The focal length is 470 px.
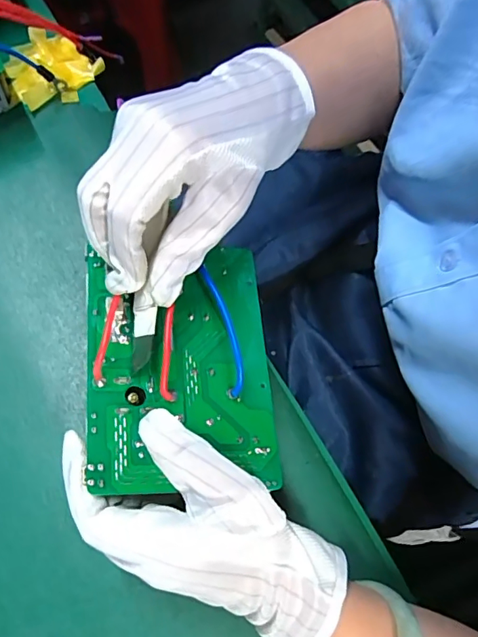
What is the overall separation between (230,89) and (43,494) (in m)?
0.269

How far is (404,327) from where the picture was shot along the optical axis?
341 millimetres

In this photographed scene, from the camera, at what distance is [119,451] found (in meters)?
0.239

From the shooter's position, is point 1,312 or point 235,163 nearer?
point 235,163

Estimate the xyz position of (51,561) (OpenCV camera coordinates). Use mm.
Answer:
(-125, 161, 275)

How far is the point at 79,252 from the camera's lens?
0.367 metres

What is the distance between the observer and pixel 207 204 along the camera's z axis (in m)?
0.250

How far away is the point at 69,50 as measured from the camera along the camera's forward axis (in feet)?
1.447

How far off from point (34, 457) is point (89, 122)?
295 mm

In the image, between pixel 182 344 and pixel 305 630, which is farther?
pixel 182 344

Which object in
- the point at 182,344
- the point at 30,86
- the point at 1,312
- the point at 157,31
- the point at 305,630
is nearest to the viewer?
the point at 305,630

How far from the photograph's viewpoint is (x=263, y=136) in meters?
0.262

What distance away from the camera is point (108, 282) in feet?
0.846

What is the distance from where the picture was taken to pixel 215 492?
22.6 centimetres

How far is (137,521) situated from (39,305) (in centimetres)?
20.0

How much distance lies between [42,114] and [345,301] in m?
0.316

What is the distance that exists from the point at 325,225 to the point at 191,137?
25.4cm

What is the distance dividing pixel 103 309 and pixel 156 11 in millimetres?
918

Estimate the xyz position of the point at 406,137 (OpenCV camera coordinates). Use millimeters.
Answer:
(106, -117, 356)

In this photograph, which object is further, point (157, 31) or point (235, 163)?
point (157, 31)

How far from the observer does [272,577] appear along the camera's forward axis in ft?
0.734

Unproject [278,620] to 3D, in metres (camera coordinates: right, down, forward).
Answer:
(0.018, 0.155, 0.227)

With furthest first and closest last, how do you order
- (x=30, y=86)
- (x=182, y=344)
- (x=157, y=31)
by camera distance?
1. (x=157, y=31)
2. (x=30, y=86)
3. (x=182, y=344)
